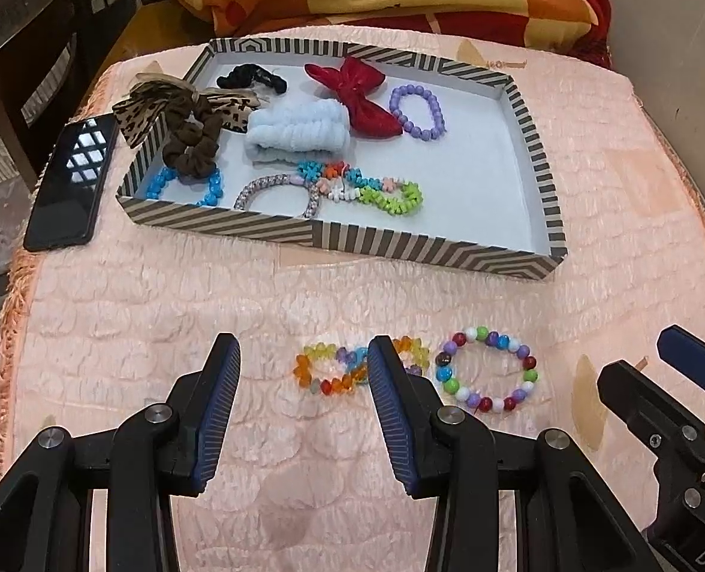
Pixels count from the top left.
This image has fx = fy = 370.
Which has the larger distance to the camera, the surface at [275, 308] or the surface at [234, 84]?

Of the surface at [275, 308] and the surface at [234, 84], the more distant from the viewpoint is the surface at [234, 84].

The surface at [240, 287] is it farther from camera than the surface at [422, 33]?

Nope

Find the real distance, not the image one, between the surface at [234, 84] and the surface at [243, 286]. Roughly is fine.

The surface at [234, 84] and the surface at [243, 286] are 19 centimeters apart.

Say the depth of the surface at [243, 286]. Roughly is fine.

The range from the camera to the surface at [243, 286] is 24 centimeters.

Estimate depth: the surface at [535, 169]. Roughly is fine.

The estimated depth of the surface at [535, 169] from the camera is 28 centimeters.

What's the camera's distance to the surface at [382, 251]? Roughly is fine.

The scene depth at the surface at [382, 251] is 25 centimeters.

